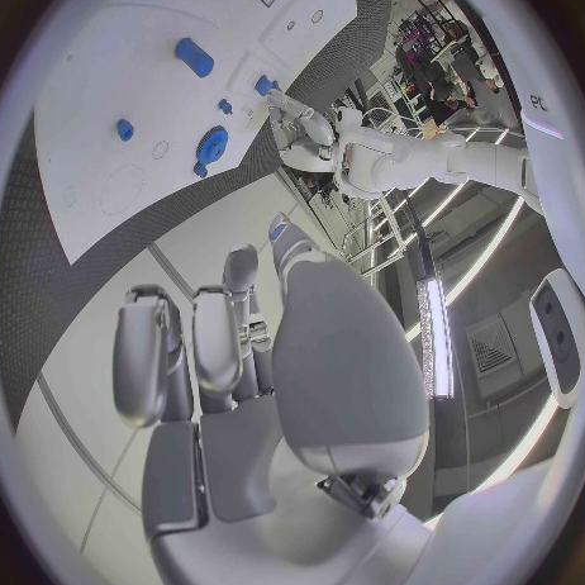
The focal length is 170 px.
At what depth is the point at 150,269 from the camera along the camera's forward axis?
86.7 cm

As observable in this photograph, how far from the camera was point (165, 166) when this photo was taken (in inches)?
7.07

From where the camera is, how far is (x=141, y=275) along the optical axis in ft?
2.701

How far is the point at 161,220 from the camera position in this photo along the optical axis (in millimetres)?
271

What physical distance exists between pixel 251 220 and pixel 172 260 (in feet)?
2.095

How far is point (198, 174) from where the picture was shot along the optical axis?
24.7cm

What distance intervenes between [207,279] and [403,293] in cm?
244.7

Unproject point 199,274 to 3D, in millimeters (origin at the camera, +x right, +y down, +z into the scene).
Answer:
(-636, -101, 1059)

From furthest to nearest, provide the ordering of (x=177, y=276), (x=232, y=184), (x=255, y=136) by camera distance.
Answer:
(x=177, y=276)
(x=232, y=184)
(x=255, y=136)

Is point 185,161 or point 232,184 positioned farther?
point 232,184

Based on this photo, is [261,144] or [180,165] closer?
[180,165]

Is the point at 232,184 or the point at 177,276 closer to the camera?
the point at 232,184

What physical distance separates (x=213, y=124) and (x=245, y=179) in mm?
353

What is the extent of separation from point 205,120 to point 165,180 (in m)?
0.097

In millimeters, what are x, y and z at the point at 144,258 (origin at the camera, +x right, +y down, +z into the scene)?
(-959, -176, 851)

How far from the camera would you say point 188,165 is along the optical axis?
0.223 m

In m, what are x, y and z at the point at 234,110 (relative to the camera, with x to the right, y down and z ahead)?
(-0.092, -0.237, 0.207)

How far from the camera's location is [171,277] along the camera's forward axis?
95.1 cm

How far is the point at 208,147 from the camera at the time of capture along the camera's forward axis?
0.701 feet

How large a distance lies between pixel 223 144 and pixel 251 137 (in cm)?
12.6

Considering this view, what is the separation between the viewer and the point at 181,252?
1008 mm

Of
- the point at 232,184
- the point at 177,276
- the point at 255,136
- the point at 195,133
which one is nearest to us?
the point at 195,133

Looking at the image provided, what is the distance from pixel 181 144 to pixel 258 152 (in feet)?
1.009
